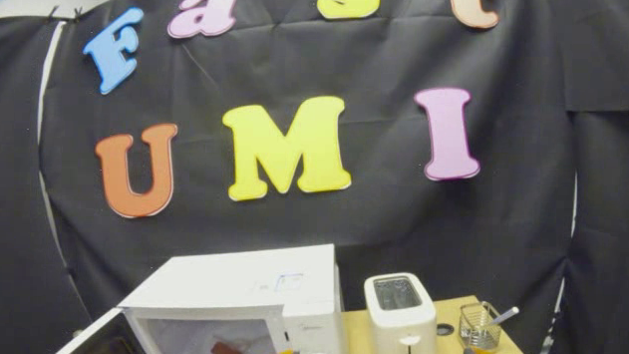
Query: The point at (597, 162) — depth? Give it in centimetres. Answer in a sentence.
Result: The camera is separated from the point at (597, 162) by 69.2 centimetres.
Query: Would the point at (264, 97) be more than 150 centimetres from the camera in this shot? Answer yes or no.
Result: No
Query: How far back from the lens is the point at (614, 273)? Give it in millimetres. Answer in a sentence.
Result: The point at (614, 273) has a depth from the camera of 595 millimetres.
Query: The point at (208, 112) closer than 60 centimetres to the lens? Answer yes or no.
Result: No
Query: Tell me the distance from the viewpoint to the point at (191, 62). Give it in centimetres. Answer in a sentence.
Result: The point at (191, 62) has a depth from the camera of 91.5 centimetres.
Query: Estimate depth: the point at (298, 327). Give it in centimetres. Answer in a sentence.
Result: Seen from the camera, the point at (298, 327) lies at a depth of 43.6 centimetres.
